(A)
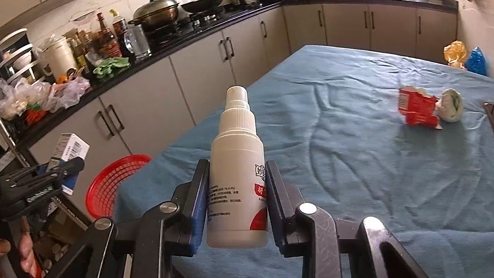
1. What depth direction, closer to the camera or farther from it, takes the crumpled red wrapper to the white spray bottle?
closer
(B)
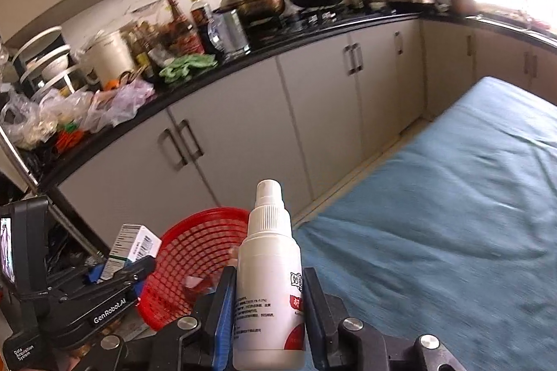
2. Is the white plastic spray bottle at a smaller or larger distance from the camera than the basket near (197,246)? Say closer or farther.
closer
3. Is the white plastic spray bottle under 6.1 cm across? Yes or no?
yes
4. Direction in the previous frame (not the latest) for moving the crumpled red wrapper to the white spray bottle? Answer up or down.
down
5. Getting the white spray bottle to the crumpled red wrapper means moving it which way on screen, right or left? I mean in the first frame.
right
